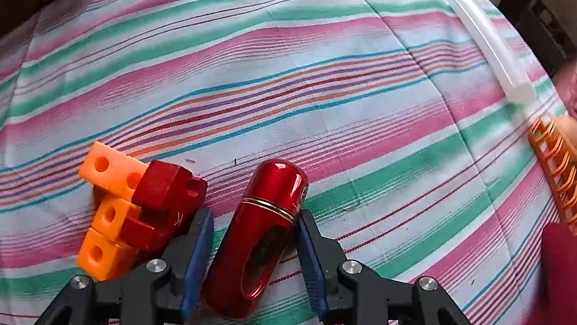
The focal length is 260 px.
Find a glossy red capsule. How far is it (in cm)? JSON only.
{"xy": [259, 242], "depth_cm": 9.6}
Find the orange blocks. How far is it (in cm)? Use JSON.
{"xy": [105, 221], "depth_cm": 10.1}
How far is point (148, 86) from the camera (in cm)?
15.5
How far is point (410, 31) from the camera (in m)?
0.18
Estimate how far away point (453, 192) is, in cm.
12.4
